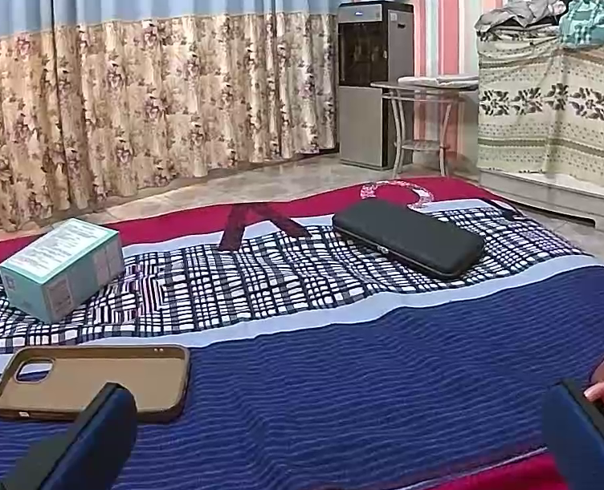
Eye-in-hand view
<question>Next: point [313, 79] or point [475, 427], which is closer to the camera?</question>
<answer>point [475, 427]</answer>
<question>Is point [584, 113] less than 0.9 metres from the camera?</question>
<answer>no</answer>
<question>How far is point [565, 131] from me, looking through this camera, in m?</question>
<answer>1.88 metres</answer>
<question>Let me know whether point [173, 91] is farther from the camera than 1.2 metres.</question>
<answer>yes</answer>
